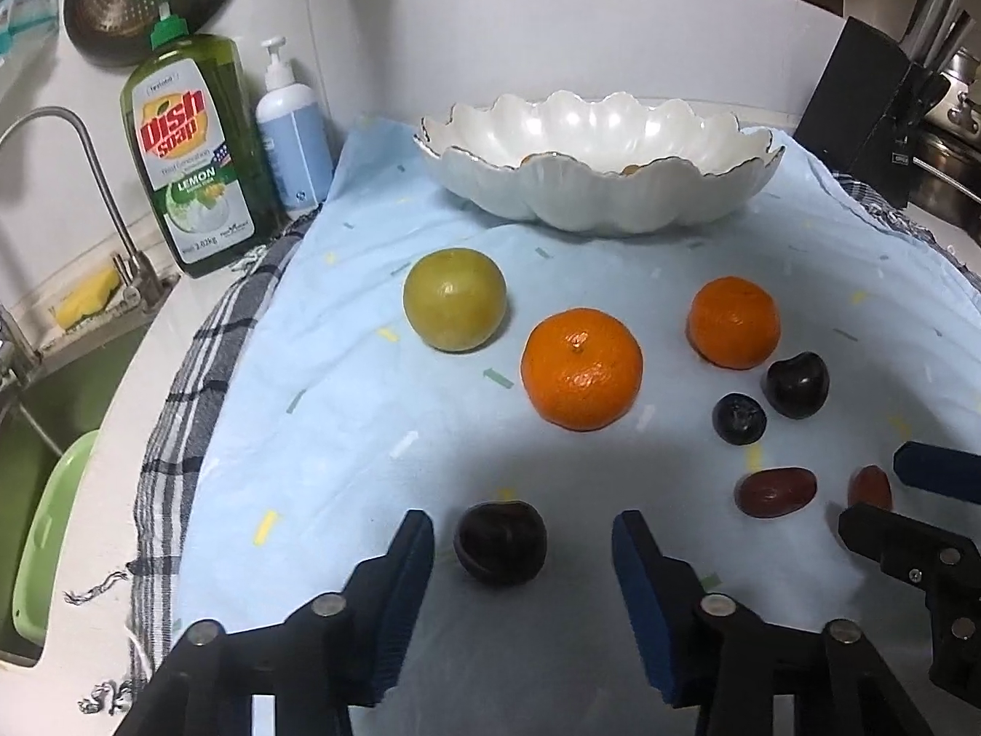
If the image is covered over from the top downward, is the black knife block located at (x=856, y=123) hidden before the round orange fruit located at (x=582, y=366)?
yes
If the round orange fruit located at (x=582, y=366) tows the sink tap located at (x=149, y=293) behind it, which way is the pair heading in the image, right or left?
right
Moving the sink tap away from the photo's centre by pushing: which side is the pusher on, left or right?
right
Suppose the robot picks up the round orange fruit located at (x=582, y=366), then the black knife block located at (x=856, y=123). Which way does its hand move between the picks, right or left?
right
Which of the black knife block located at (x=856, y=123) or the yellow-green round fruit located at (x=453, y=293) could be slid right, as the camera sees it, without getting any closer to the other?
the black knife block
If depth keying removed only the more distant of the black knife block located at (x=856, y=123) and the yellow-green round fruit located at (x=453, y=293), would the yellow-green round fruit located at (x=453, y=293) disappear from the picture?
no
